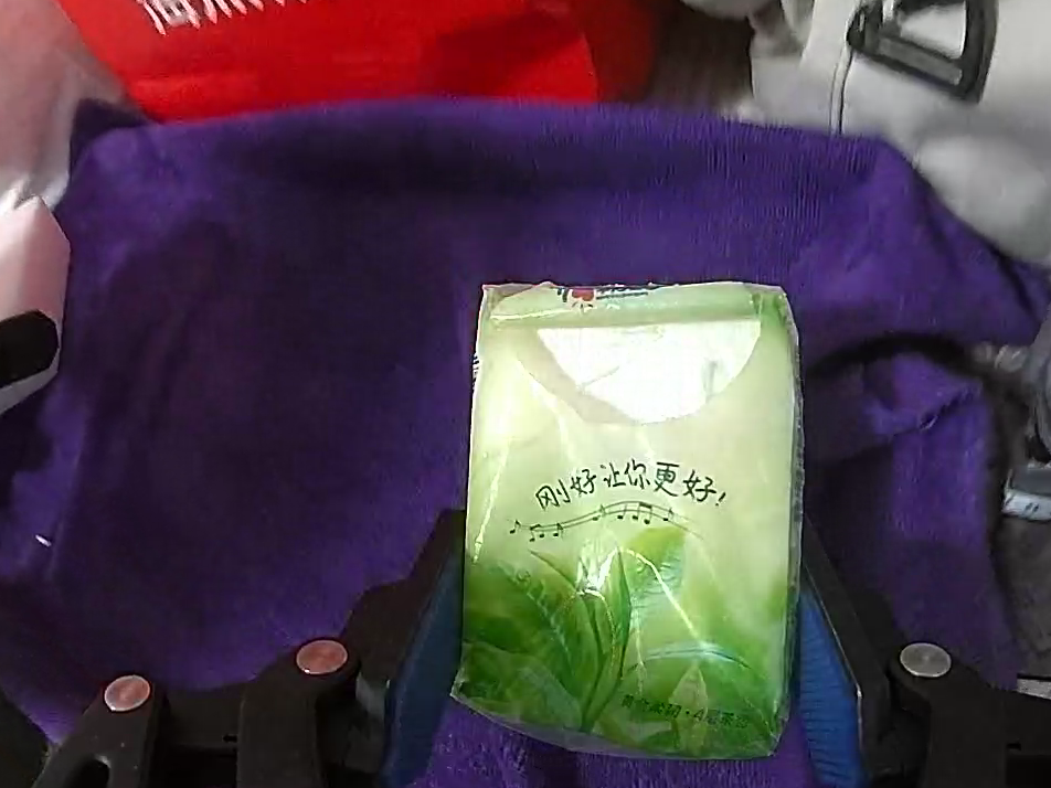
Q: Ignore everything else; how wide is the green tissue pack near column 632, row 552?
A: 5.2 cm.
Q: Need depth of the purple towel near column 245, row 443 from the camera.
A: 18.3 cm.
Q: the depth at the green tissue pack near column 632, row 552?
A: 9.8 cm.
